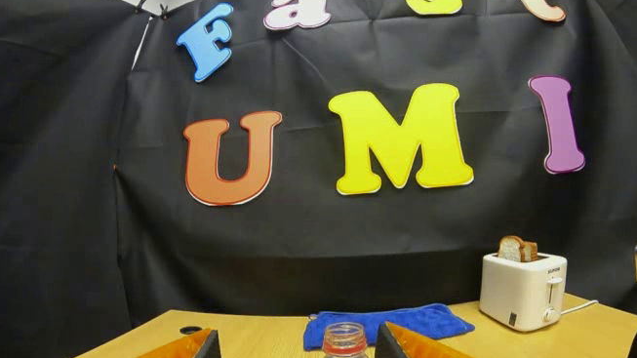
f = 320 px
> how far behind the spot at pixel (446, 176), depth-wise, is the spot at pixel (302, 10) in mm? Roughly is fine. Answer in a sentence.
From the viewpoint, the spot at pixel (302, 10) is farther than the spot at pixel (446, 176) by approximately 159mm.
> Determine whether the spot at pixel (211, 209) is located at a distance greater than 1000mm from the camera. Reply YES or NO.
NO
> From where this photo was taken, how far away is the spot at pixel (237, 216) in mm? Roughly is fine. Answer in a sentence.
From the lens, the spot at pixel (237, 216) is about 733mm away.
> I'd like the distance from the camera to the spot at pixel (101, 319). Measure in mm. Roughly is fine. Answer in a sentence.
The camera sees the spot at pixel (101, 319) at a depth of 629mm.
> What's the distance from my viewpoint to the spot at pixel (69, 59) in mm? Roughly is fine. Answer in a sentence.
The camera sees the spot at pixel (69, 59) at a depth of 672mm.
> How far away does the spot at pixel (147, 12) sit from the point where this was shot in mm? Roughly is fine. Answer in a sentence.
The spot at pixel (147, 12) has a depth from the camera of 953mm.
